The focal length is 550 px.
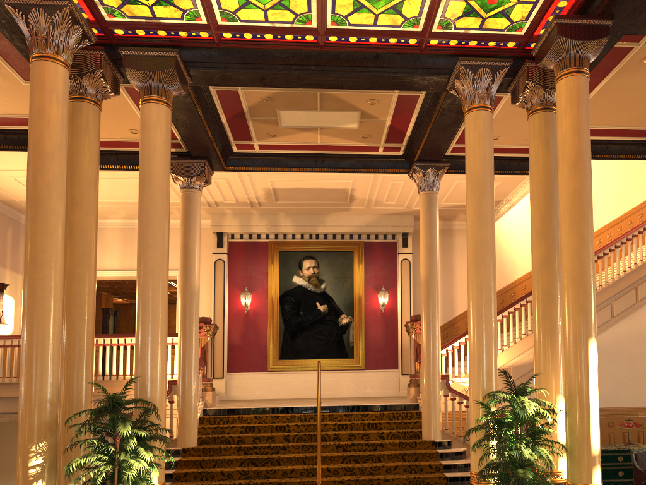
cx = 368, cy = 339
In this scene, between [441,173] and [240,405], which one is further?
[240,405]

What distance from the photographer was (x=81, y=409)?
20.2ft

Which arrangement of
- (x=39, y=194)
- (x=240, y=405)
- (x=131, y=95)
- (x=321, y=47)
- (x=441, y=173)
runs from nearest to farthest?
1. (x=39, y=194)
2. (x=321, y=47)
3. (x=131, y=95)
4. (x=441, y=173)
5. (x=240, y=405)

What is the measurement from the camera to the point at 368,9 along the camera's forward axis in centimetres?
614

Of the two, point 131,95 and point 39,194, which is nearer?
point 39,194

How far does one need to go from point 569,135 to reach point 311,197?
7.93 m

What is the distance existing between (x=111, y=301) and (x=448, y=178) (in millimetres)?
11457

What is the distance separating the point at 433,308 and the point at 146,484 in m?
5.86

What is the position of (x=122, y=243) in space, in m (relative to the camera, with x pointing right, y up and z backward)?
(-6.46, 2.55, -14.48)

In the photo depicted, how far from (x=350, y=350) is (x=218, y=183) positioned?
5.33 meters

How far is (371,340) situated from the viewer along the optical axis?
14616mm

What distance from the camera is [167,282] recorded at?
6.45 meters

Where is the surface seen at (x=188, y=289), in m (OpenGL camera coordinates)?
(-3.07, 0.87, -9.45)

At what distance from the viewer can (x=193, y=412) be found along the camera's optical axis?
9.38 m

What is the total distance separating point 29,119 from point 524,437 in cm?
608

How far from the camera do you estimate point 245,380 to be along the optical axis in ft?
46.8

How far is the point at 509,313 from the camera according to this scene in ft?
37.1

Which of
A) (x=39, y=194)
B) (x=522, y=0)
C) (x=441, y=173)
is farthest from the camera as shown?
(x=441, y=173)

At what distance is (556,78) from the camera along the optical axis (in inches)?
242

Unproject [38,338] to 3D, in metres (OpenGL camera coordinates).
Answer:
(-3.20, 0.01, -5.36)

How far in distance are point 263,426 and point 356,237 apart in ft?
22.0

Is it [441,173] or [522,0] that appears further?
[441,173]

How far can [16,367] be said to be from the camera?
1044 centimetres
